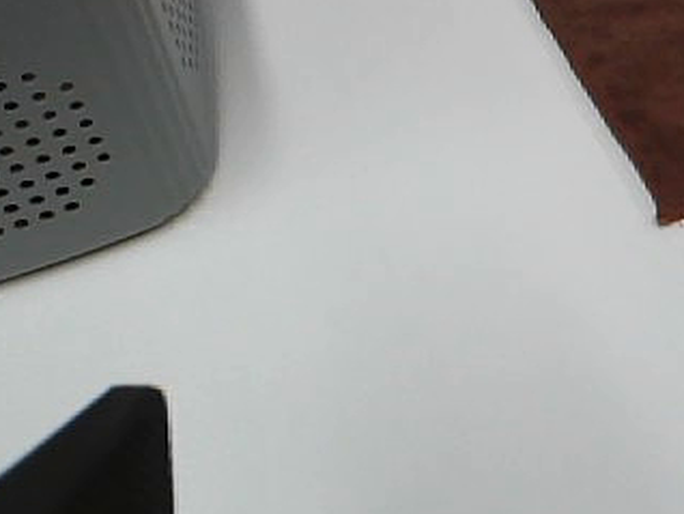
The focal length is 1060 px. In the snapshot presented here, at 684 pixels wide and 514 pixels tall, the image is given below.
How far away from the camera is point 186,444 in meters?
0.422

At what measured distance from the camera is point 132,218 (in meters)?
0.474

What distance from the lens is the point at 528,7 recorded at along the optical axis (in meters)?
0.538

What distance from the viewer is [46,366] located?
1.499 ft

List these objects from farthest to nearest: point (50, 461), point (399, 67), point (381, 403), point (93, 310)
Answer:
1. point (399, 67)
2. point (93, 310)
3. point (381, 403)
4. point (50, 461)

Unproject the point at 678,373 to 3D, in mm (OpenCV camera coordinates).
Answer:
(128, 44, 398)

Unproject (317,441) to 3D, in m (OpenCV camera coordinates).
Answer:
(-0.009, 0.070, 0.412)

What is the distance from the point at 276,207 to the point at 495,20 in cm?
15.6

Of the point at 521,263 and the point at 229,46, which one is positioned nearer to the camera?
the point at 521,263

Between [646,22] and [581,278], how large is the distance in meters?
0.159

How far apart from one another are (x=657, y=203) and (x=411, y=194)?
0.356ft

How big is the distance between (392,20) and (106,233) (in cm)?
18.7

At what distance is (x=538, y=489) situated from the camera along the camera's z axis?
15.04 inches

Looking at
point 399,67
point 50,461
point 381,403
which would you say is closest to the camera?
point 50,461

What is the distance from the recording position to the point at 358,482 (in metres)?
0.398

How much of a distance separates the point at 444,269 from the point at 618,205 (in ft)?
0.267

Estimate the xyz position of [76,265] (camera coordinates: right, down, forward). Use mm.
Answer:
(-116, 3, 487)

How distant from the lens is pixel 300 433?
41.5cm

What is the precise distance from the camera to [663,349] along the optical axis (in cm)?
40.5

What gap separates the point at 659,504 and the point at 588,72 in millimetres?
220

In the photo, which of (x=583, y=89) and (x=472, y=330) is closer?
(x=472, y=330)

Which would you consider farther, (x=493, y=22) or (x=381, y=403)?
(x=493, y=22)

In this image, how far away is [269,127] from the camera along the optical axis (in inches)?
20.41
